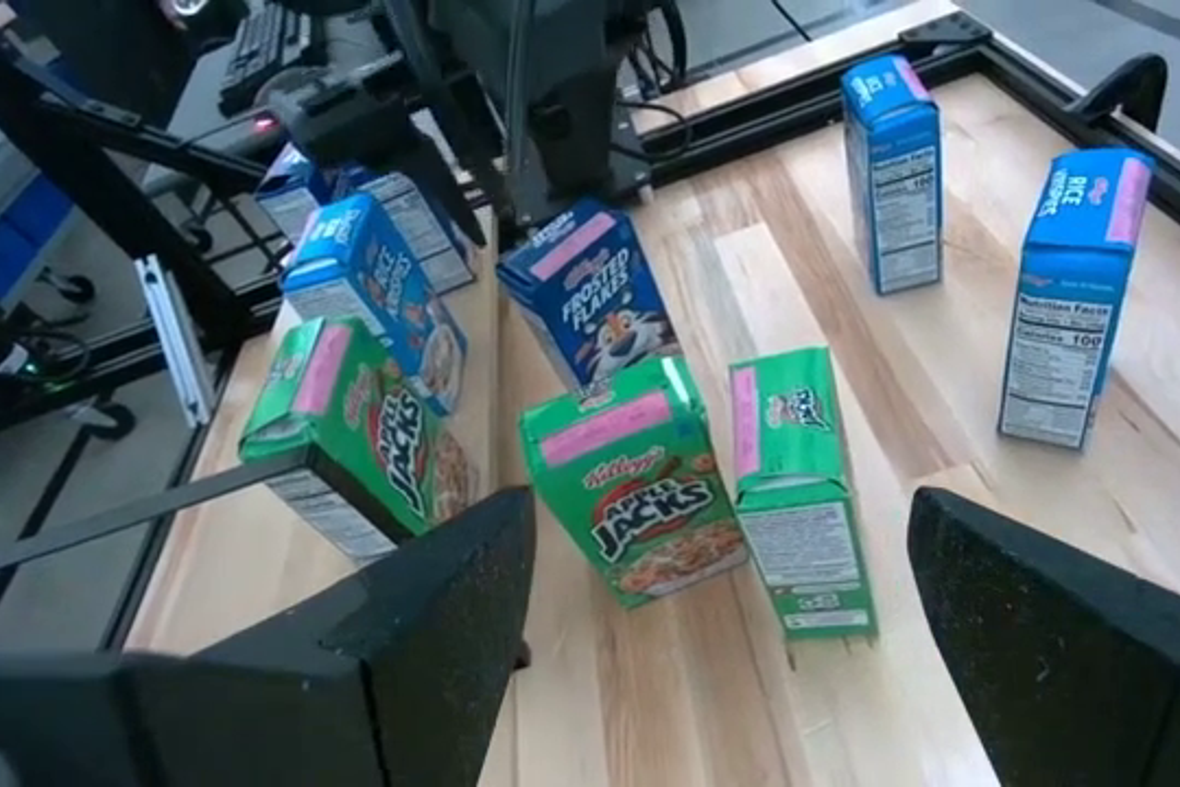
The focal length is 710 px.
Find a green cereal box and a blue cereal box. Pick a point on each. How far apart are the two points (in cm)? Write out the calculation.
Green cereal box: at (789, 440), depth ~ 25.5 cm
Blue cereal box: at (1084, 226), depth ~ 28.1 cm
Difference across the image ~ 15.0 cm
Depth difference = 28.1 - 25.5 = 2.6 cm
Total distance = sqrt(difference across the image**2 + depth difference**2) = sqrt(15.0**2 + 2.6**2) = 15.2 cm
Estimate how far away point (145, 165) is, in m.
0.571
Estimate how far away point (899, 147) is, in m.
0.388
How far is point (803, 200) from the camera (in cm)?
56.5
